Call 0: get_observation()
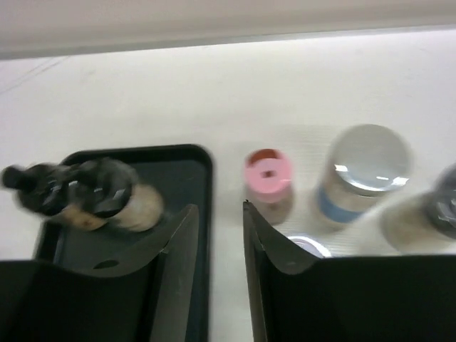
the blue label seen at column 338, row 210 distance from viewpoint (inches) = 10.6
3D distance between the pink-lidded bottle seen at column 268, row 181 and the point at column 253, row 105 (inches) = 7.6
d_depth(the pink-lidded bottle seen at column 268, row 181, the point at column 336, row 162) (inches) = 1.8
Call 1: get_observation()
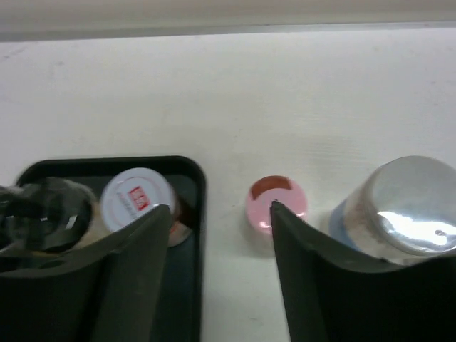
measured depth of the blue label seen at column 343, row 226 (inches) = 8.5
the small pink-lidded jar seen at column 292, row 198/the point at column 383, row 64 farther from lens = point at column 383, row 64
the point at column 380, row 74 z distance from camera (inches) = 14.1
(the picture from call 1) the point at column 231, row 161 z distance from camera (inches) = 13.4
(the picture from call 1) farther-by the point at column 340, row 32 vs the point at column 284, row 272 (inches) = 10.8
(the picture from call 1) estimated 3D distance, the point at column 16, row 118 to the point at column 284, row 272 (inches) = 17.8
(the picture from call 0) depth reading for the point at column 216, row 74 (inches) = 18.0
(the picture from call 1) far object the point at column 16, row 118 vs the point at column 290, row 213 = point at column 16, row 118
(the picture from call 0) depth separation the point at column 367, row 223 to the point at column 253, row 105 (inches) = 3.4
